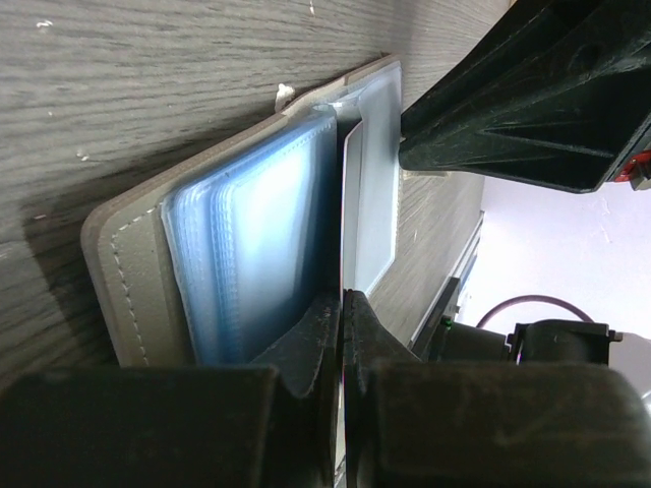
Weighing point (x=281, y=215) against point (x=157, y=216) for camera distance, the nearer is point (x=157, y=216).
The estimated depth of point (x=107, y=149) from the camera is 7.5cm.
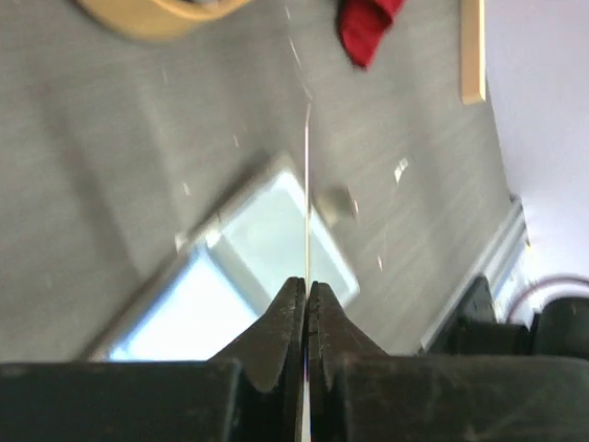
Weighing point (x=456, y=202) against point (x=513, y=124) for camera distance, the nearer is point (x=456, y=202).
The estimated depth of point (x=582, y=85) from the camera is 54.8cm.
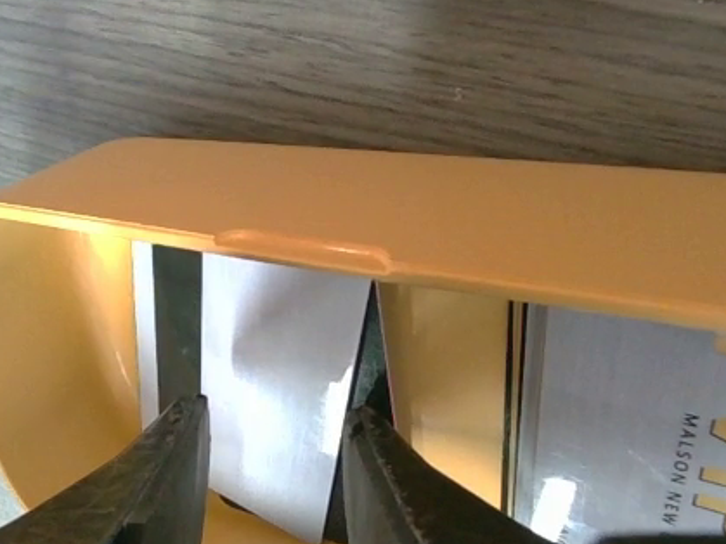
Weighing point (x=137, y=142) against point (x=628, y=423) for camera distance, the nearer is point (x=628, y=423).
The estimated depth of point (x=669, y=49) from the camera is 10.5cm.
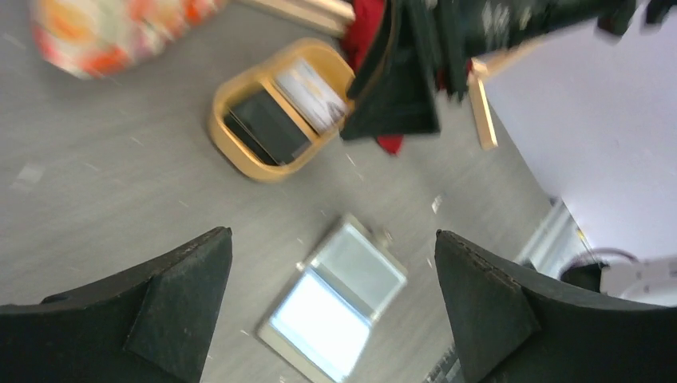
Weighing point (x=352, y=124) against point (x=231, y=329) for camera distance, the nearer is point (x=352, y=124).
The estimated depth of point (x=90, y=154) from the camera is 29.2cm.
